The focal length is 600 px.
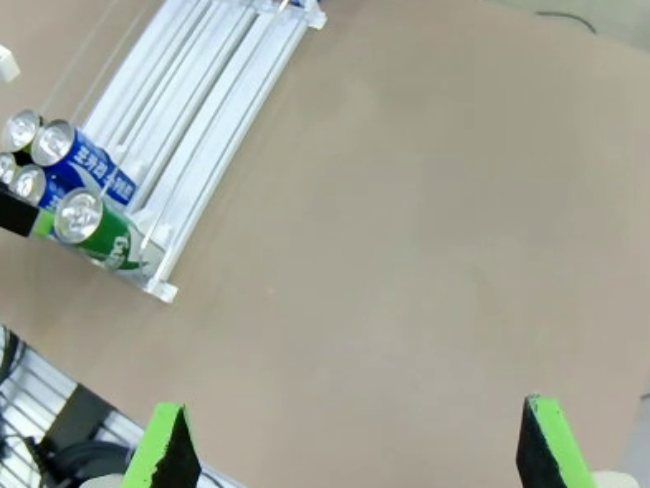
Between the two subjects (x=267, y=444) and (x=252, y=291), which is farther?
(x=252, y=291)

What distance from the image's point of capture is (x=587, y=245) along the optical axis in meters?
0.55

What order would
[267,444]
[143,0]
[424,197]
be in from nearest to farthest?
[267,444] < [424,197] < [143,0]

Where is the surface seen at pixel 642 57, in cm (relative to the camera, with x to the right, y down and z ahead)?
(35.6, -21.0, 59.0)

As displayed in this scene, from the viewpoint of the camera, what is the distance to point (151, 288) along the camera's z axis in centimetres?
61.1

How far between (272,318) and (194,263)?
10.7cm

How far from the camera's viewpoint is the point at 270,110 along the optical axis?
0.67 m

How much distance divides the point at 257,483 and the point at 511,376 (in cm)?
26.0

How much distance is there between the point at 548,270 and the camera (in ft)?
1.79

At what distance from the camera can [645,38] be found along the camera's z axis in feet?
5.10

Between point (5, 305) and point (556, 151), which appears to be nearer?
point (556, 151)

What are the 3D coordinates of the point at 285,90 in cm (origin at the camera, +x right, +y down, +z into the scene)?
(-4.6, -17.5, 67.0)

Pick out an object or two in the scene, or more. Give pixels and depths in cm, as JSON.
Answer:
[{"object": "brown tabletop", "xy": [468, 192], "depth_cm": 58.7}]

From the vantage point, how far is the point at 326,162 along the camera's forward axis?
63.1 centimetres

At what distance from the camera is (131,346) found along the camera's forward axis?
0.62m

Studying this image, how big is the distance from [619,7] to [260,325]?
5.310 ft

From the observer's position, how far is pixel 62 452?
730 mm

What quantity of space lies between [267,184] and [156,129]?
6.43 inches
